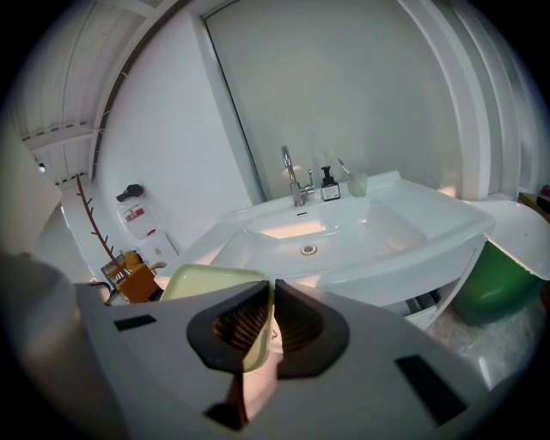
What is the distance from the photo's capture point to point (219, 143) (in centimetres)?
61.0

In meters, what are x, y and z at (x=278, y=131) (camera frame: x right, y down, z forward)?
(0.020, -0.491, 0.662)

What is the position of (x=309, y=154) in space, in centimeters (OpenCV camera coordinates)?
(19.4, -35.9, 67.7)

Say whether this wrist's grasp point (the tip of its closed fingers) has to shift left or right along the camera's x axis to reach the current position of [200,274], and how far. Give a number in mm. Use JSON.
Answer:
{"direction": "left", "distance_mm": 84}

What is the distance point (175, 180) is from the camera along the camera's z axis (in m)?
0.784

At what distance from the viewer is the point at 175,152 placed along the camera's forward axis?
689 mm

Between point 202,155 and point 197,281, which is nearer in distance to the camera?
point 197,281

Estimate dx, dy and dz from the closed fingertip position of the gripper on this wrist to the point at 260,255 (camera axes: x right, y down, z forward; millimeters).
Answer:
(-58, 117, 459)

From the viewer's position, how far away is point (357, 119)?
1.749 feet

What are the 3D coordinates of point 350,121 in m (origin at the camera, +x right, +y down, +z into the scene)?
(0.404, -0.521, 0.549)

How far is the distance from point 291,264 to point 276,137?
676mm

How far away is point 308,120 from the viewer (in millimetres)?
601

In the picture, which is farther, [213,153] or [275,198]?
[275,198]

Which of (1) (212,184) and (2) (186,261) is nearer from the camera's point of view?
(2) (186,261)

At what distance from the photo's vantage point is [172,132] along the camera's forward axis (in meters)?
0.633

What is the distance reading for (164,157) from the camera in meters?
0.727

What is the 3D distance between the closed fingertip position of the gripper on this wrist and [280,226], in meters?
0.495

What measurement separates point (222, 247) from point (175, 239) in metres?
0.963

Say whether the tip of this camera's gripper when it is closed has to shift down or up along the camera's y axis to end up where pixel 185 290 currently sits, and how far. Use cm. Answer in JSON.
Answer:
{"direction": "down", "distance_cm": 3.6}

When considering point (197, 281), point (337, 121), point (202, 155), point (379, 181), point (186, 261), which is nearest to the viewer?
point (197, 281)

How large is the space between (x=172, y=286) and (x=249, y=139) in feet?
2.674

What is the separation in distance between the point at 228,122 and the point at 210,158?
0.736 feet

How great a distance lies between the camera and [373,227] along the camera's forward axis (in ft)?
1.438

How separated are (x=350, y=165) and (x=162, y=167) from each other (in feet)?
4.220

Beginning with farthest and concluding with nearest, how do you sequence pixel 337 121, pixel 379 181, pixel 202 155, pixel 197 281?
1. pixel 202 155
2. pixel 337 121
3. pixel 379 181
4. pixel 197 281

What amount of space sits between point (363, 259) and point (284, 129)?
2.436ft

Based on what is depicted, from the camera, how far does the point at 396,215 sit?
338 millimetres
